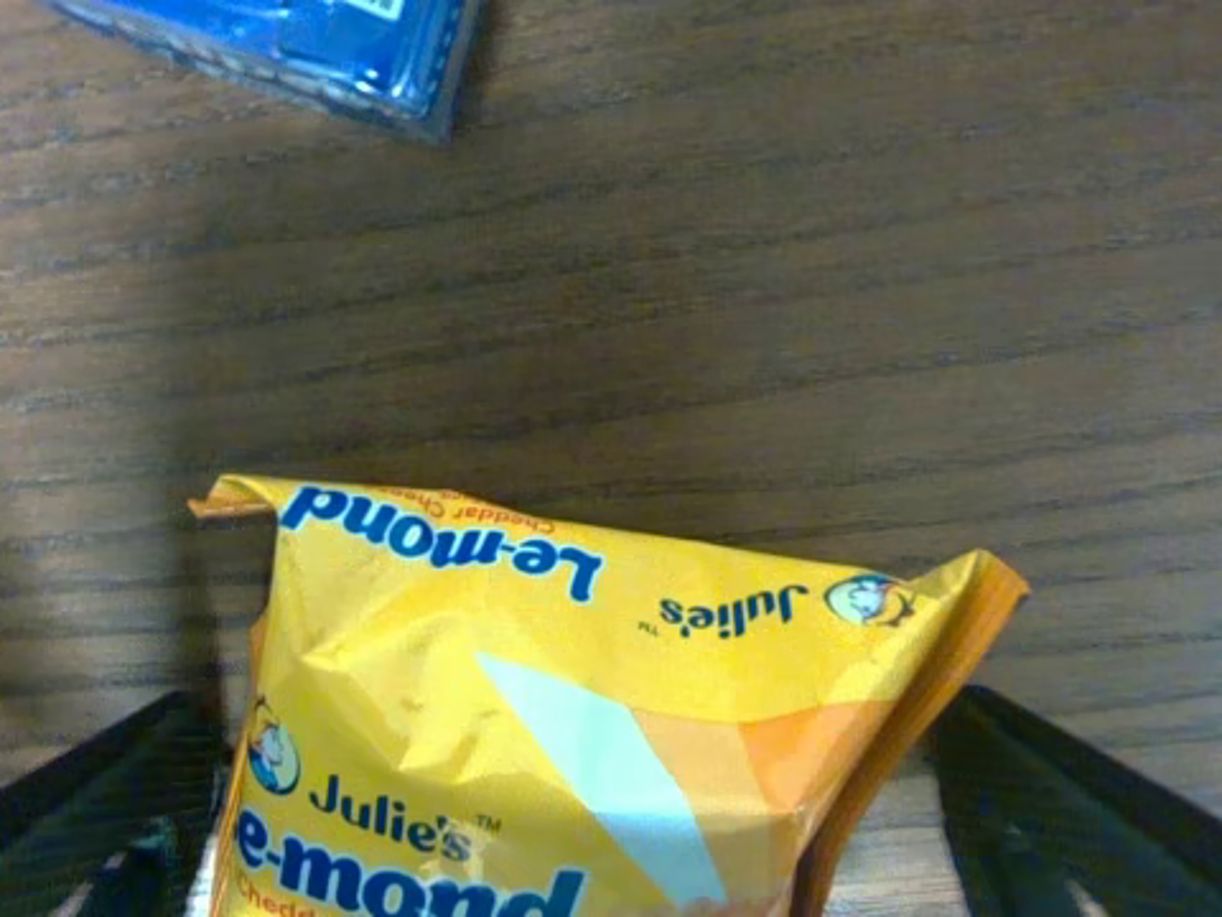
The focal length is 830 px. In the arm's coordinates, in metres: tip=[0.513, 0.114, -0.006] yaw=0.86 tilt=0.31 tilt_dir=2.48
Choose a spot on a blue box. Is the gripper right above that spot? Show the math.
Blue box: at (360, 59)
Where the gripper would land: (563, 758)
Offset right in the picture ≈ -0.017 m
Offset up in the picture ≈ 0.070 m
Picture right, in the arm's axes = (cos(yaw), sin(yaw)) = (cos(0.86), sin(0.86)) = (0.652, 0.758)
Picture up, in the arm's axes = (-sin(yaw), cos(yaw)) = (-0.758, 0.652)
Move = offset right × picture right + offset up × picture up = -0.017 × (0.652, 0.758) + 0.070 × (-0.758, 0.652) = (-0.064, 0.033) m
Target = tip + move = (0.513, 0.114) + (-0.064, 0.033) = (0.449, 0.147) m
Length of the move = √((-0.064)² + 0.033²) = 0.072 m
Lined up (within 0.02 m)? 0.072 ≥ 0.02, so no
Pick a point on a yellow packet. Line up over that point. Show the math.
Yellow packet: at (586, 717)
Where the gripper would land: (563, 758)
Offset right in the picture ≈ 0.003 m
Offset up in the picture ≈ 0.017 m
Picture right, in the arm's axes = (cos(yaw), sin(yaw)) = (cos(0.86), sin(0.86)) = (0.652, 0.758)
Picture up, in the arm's axes = (-sin(yaw), cos(yaw)) = (-0.758, 0.652)
Move = offset right × picture right + offset up × picture up = 0.003 × (0.652, 0.758) + 0.017 × (-0.758, 0.652) = (-0.011, 0.013) m
Target = tip + move = (0.513, 0.114) + (-0.011, 0.013) = (0.502, 0.127) m
Length of the move = √((-0.011)² + 0.013²) = 0.017 m
Lined up to begin with (within 0.02 m)? 0.017 < 0.02, so yes
